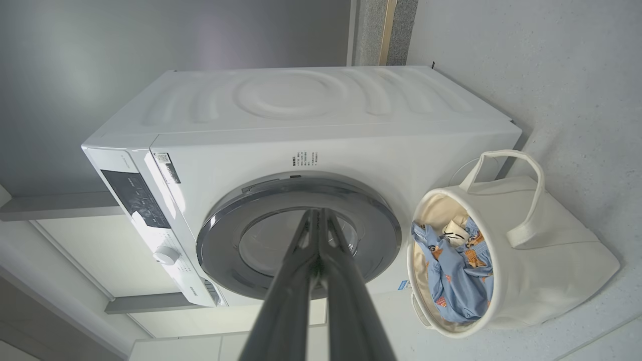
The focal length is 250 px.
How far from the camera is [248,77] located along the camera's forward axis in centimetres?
68.3

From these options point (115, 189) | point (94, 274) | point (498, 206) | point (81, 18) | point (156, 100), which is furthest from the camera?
point (94, 274)

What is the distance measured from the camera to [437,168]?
50.7 centimetres

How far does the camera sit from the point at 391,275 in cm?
78.2

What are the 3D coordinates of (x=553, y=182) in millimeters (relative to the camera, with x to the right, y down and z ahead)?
(438, 6, 443)

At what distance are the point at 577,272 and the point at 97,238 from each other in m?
1.95

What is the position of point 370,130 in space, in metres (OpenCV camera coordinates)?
(0.098, -0.090, 0.462)

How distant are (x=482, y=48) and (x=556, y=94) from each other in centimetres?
24.1

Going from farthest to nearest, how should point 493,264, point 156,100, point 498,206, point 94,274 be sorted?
point 94,274 > point 156,100 > point 498,206 > point 493,264

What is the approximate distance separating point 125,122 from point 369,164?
0.49 metres

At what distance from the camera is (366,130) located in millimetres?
465

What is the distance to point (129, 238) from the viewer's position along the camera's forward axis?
1406 mm

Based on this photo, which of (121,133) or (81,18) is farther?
(81,18)

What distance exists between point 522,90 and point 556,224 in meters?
0.29

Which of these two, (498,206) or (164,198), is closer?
(498,206)

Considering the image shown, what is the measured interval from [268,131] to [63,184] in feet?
5.31

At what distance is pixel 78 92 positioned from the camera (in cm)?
112.3

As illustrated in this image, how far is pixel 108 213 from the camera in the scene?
4.237 ft

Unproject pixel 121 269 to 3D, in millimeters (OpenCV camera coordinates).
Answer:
(-1246, 576, 1534)

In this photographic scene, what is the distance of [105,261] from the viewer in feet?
4.86

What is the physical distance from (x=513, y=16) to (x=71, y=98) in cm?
170.5

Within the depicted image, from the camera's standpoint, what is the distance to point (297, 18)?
113.5 cm

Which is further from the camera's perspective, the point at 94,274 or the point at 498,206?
the point at 94,274
